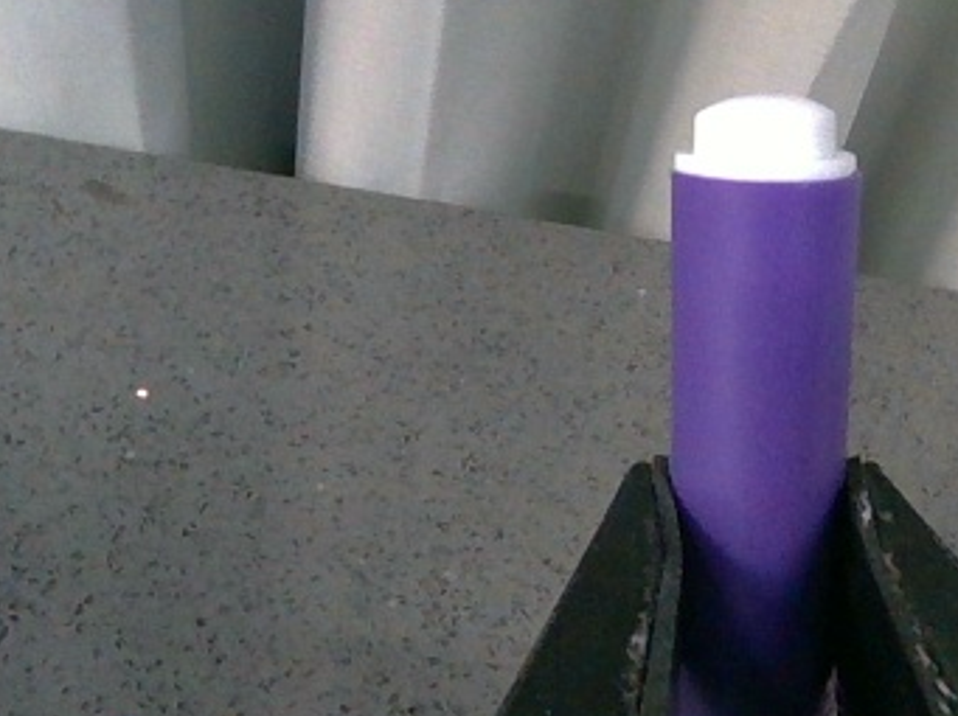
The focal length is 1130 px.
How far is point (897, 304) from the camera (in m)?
0.447
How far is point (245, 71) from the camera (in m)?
0.412
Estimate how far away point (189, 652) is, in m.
0.252
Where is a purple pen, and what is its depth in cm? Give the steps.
Pixel: (765, 183)
Edge pixels: (681, 512), (830, 513)
Size in the image = sqrt((830 - 681)**2 + (513 - 512)**2) = 149 px
Physical size ~ 1.2 cm
Depth = focal length * physical size / size in the image = 1130 * 1.2 / 149 = 9.1 cm
